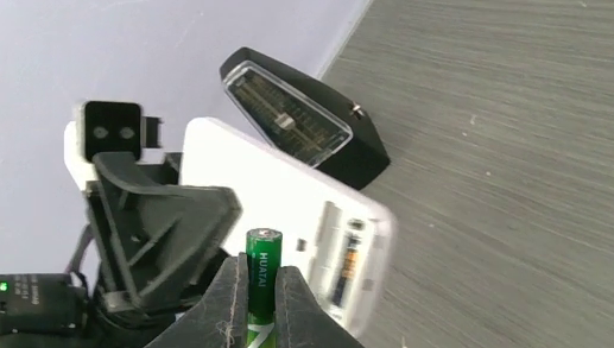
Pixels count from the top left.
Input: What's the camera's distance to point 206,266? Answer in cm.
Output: 24.9 cm
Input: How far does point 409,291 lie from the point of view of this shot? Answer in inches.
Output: 19.8 in
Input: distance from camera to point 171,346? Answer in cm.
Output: 8.2 cm
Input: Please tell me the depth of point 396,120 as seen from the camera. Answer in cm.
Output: 61.4 cm
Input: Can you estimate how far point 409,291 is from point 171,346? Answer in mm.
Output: 447 mm
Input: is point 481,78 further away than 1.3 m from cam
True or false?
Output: False
